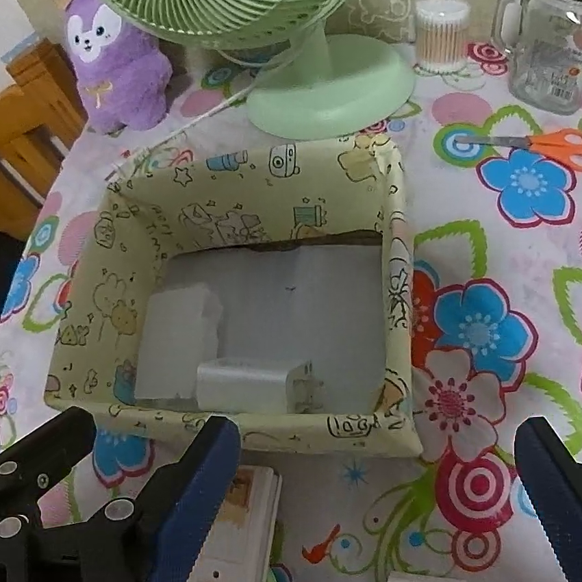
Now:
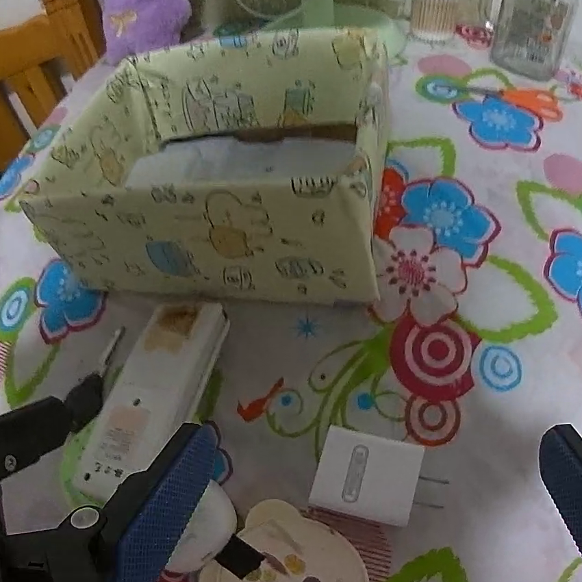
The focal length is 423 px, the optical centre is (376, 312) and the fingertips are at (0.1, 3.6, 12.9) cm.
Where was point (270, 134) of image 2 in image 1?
[285, 245]
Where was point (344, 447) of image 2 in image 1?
out of view
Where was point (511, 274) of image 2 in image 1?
[549, 394]
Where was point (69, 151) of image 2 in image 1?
[77, 329]
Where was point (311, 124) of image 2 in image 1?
[328, 234]
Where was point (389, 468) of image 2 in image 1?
out of view
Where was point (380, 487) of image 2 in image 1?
out of view
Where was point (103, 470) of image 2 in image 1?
out of view
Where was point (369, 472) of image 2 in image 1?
out of view
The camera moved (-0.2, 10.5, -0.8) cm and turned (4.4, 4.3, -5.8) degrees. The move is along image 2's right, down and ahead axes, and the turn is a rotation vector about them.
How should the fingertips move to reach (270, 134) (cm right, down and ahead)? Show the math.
In image 1: (285, 245)
Lens distortion: too large to triangulate
Depth by eye ≈ 30.3 cm
Right of the camera ≈ -8.3 cm
Down from the camera ≈ -13.9 cm
From the fingertips = (right, down, depth) - fingertips = (-8.3, -13.9, 30.3) - (0.1, 3.6, 12.9) = (-8.4, -17.5, 17.4) cm
Is that point where the fingertips would close? no
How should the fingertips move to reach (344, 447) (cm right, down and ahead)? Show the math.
In image 1: out of view, so can't triangulate
Depth by eye ≈ 18.4 cm
Right of the camera ≈ -1.5 cm
Down from the camera ≈ 6.1 cm
From the fingertips = (right, down, depth) - fingertips = (-1.5, 6.1, 18.4) - (0.1, 3.6, 12.9) = (-1.6, 2.5, 5.5) cm
Is that point where the fingertips would close? no
